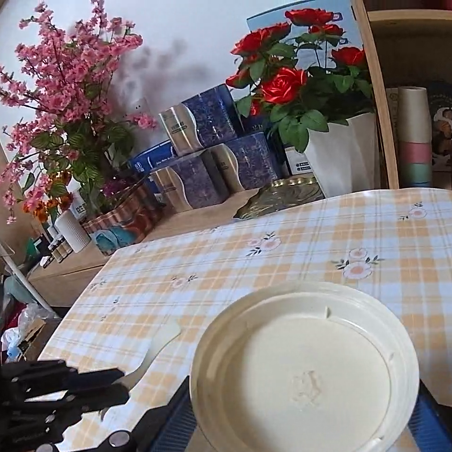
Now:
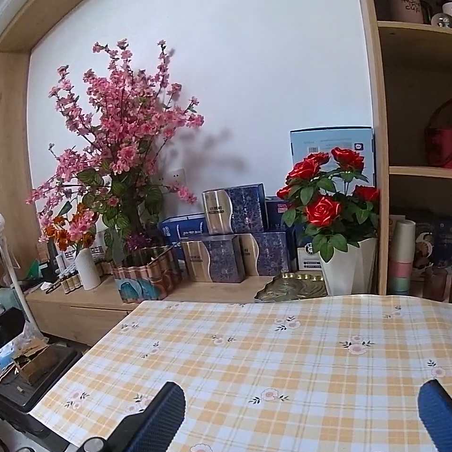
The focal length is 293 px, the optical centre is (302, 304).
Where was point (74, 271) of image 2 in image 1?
[61, 238]
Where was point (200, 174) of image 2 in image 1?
[162, 97]
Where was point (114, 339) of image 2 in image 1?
[81, 304]
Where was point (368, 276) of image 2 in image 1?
[372, 167]
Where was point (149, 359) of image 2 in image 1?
[106, 321]
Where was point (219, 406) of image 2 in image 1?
[162, 379]
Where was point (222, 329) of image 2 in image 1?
[185, 266]
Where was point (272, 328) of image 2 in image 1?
[243, 253]
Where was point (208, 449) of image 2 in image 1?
hidden
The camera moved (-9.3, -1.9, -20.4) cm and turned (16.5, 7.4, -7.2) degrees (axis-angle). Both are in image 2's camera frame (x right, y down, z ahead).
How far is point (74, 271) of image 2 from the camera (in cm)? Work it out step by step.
Same point in image 1: (61, 238)
Lens distortion: too large to triangulate
Depth by eye ≈ 114.1 cm
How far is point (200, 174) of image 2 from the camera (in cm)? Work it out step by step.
Same point in image 1: (162, 97)
Lens distortion: too large to triangulate
Depth by eye ≈ 106.5 cm
